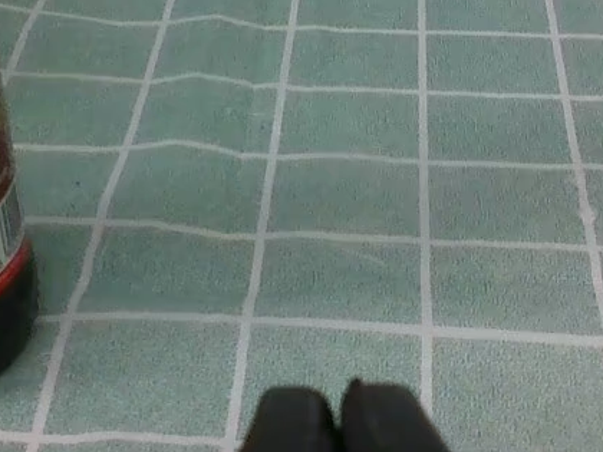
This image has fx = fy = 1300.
Distance of the spot at pixel (108, 286) from camera < 800 mm?
Yes
Does the spot at pixel (247, 78) lie farther from the camera than the spot at pixel (220, 310)?
Yes
Tell me the distance from the viewpoint to the spot at pixel (210, 309). Reply in plain English.
357 mm or so.
What's the depth to the spot at pixel (244, 75)? Reply in plain English.
442 mm, roughly.
